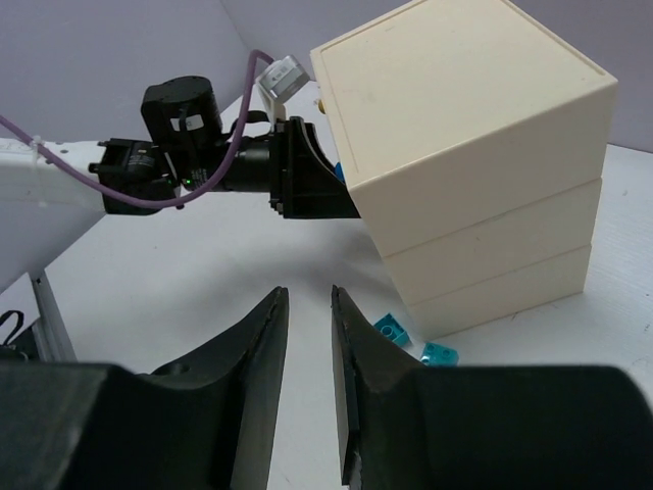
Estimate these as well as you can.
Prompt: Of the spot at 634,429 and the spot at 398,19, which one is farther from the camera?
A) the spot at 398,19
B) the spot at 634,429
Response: A

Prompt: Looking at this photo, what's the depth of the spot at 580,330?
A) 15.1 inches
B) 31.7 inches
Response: A

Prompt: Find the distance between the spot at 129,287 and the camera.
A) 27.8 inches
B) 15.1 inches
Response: A

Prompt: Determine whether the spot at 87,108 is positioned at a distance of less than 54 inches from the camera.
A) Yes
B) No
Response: A

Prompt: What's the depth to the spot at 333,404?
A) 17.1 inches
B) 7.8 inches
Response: A

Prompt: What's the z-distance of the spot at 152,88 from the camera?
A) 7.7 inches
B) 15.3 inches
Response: B

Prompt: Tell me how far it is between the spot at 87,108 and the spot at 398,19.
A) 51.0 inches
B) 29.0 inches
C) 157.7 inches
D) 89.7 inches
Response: B

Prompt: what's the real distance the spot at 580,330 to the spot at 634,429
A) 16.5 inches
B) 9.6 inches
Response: A

